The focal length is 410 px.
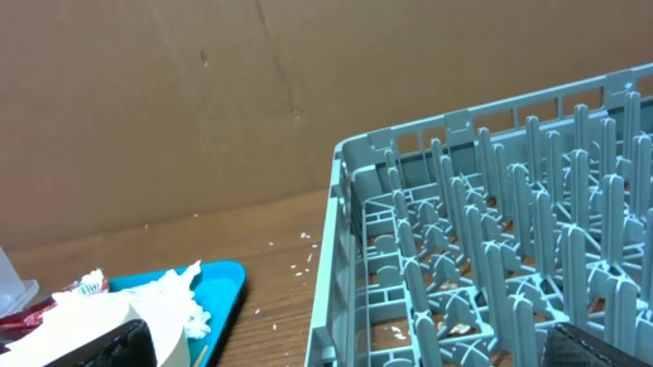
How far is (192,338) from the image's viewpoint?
394mm

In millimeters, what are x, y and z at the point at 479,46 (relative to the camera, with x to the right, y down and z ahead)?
(204, -183, 538)

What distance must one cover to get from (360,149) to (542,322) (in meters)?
0.285

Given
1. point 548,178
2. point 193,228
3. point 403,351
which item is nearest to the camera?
point 403,351

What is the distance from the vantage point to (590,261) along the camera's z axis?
12.98 inches

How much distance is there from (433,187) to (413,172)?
32 millimetres

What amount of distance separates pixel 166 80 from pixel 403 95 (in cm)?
34.6

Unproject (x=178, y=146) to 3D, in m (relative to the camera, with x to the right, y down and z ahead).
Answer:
(-0.231, -0.057, 0.658)

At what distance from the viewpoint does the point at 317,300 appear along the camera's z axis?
0.795ft

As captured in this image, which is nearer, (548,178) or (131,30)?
(548,178)

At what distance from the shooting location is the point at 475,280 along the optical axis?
1.080 ft

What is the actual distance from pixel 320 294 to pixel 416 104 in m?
0.401

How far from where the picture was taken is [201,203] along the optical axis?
0.698 metres

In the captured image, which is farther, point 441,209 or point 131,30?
point 131,30

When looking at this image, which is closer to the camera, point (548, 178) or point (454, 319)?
point (454, 319)

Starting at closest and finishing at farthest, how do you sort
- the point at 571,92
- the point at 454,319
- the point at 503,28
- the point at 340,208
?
1. the point at 454,319
2. the point at 340,208
3. the point at 571,92
4. the point at 503,28

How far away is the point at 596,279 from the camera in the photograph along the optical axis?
0.290 m

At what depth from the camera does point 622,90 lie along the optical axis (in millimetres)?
453

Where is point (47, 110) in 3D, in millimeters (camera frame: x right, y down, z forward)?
(-435, -114, 661)

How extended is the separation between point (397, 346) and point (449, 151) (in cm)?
26.4

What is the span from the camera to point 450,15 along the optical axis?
0.528 m

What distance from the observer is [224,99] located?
24.20 inches

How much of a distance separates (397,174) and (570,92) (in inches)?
8.87
